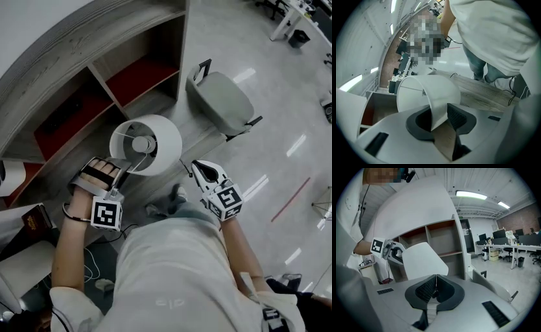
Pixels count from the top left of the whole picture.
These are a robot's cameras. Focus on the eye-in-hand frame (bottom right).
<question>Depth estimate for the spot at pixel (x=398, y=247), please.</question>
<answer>0.198 meters</answer>
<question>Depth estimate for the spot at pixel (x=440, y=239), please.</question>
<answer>0.494 meters</answer>
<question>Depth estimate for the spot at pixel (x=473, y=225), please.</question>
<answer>2.632 meters</answer>
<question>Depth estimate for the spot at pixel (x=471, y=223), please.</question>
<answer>2.654 meters</answer>
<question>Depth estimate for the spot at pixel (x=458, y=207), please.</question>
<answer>1.693 meters</answer>
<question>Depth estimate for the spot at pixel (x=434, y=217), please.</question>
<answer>0.495 meters</answer>
